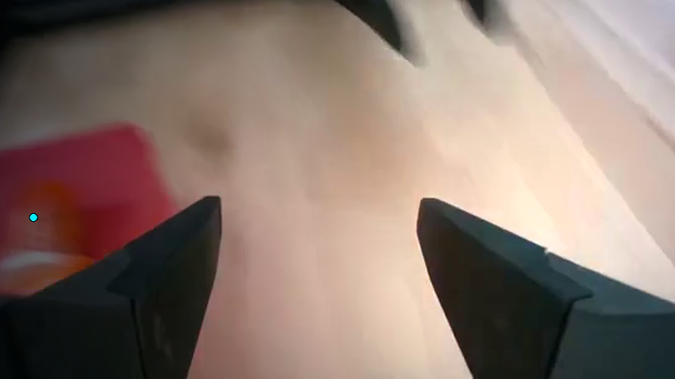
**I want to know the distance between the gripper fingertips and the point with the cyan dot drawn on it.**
22.4 centimetres.

